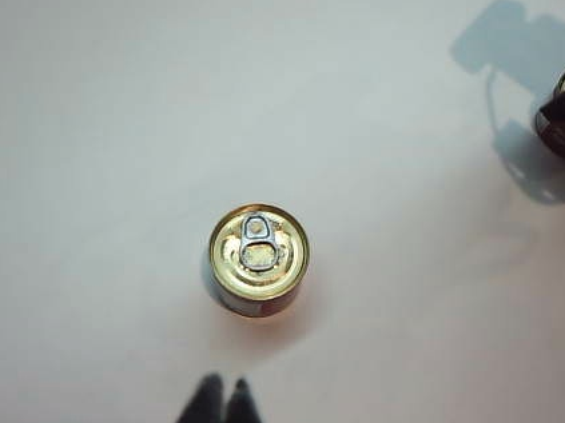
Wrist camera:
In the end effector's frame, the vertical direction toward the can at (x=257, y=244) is down.
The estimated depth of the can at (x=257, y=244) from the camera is 11.3 in.
